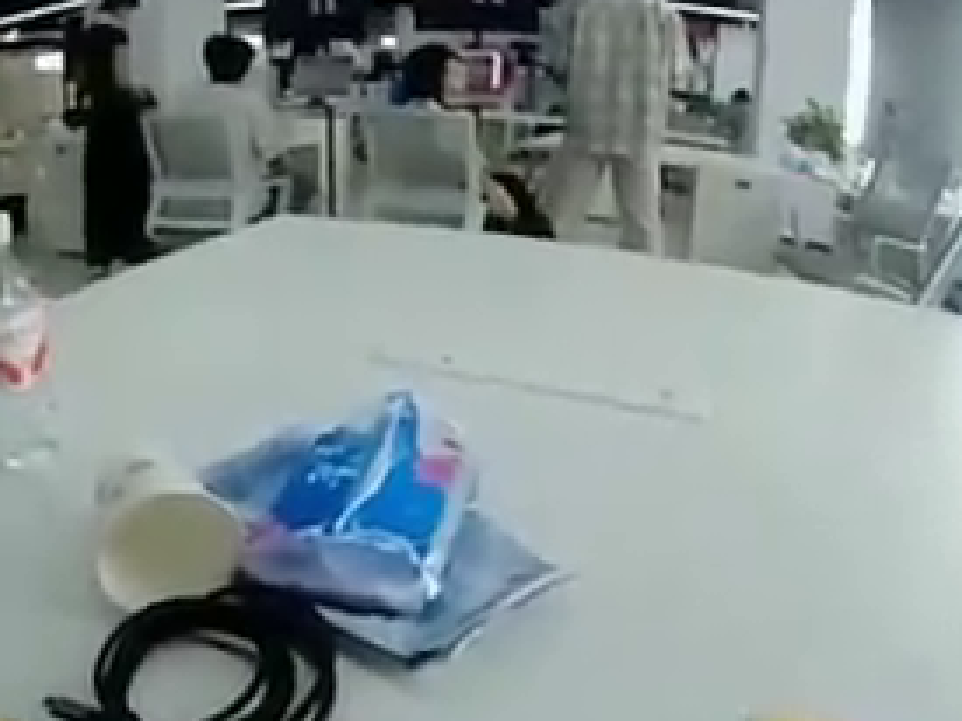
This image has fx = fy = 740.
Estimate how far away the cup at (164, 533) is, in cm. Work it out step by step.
Real size ~ 7.2 cm
Opposite edges: (99, 533), (243, 533)
Size in the image = 243 - 99 = 144 px
Depth = focal length * real size / size in the image = 740 * 7.2 / 144 = 37.0 cm
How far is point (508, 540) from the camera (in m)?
0.390
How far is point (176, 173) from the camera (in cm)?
303.4
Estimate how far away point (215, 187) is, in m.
2.985
